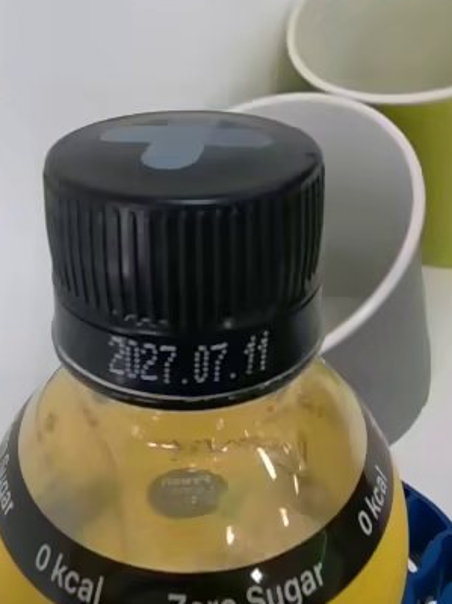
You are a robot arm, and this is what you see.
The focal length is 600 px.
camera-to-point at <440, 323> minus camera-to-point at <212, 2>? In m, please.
Approximately 0.123 meters

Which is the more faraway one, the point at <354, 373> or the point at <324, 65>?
The point at <324, 65>

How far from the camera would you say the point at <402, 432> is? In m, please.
Approximately 0.476 meters

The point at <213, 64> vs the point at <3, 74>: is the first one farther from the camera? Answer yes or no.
Yes

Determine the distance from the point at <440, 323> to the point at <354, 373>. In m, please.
Approximately 0.218 meters

